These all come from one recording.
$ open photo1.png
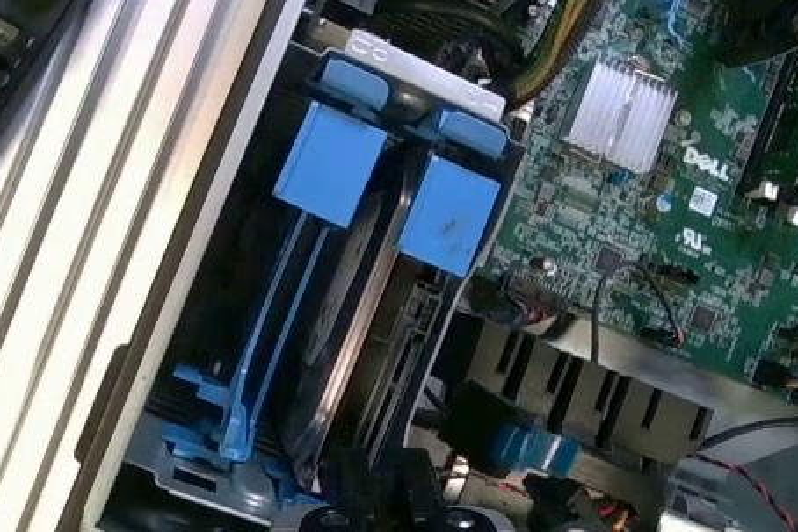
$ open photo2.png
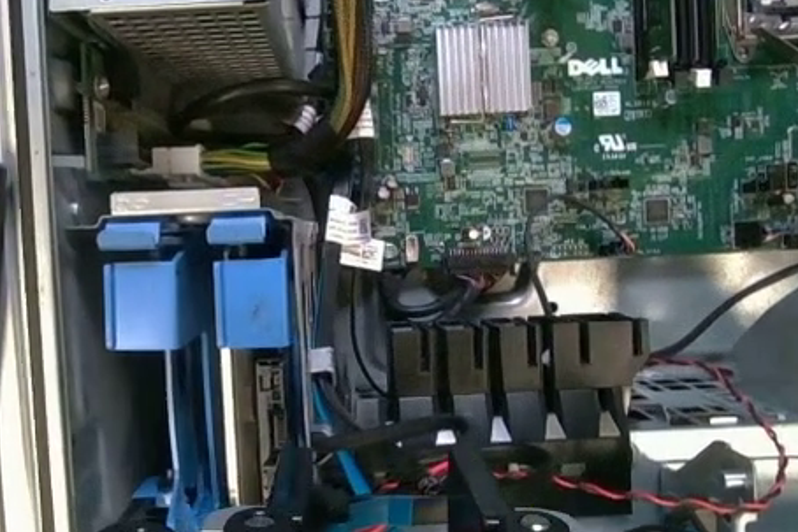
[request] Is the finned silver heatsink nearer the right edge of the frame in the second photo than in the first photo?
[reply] no
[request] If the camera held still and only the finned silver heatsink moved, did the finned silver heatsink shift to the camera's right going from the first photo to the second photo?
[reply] no
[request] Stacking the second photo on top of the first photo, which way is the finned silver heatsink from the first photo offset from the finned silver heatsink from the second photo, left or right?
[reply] right
